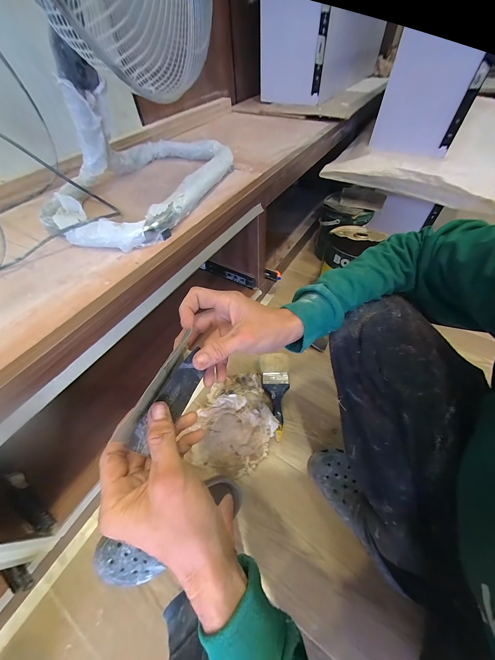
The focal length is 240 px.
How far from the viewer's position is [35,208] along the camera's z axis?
0.43 meters

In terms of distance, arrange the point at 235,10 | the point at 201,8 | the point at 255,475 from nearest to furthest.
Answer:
1. the point at 201,8
2. the point at 255,475
3. the point at 235,10

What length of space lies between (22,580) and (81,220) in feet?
1.88

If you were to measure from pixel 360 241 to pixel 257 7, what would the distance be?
24.45 inches

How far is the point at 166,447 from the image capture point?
19.3cm

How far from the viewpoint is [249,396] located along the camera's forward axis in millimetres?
594

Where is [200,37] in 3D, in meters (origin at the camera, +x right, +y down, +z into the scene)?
(-0.067, -0.416, 0.329)

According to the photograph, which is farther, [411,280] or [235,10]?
[235,10]

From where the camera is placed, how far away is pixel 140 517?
173 millimetres

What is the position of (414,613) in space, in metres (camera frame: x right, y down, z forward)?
(0.279, 0.472, 0.401)

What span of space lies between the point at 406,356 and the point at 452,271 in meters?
0.11

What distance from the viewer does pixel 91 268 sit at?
340mm

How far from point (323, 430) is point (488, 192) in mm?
806

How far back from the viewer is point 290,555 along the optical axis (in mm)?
450

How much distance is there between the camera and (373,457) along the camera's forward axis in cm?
36.5

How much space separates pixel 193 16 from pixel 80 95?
20.2 centimetres

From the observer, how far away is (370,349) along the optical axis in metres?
0.32

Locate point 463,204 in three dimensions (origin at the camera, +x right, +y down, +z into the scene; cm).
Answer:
(65.4, -38.0, 70.4)

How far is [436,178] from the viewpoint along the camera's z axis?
0.65 m

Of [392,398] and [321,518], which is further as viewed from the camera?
[321,518]

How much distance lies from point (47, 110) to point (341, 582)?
41.52 inches

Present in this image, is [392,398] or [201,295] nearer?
[201,295]

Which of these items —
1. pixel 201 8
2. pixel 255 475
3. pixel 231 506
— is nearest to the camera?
pixel 201 8
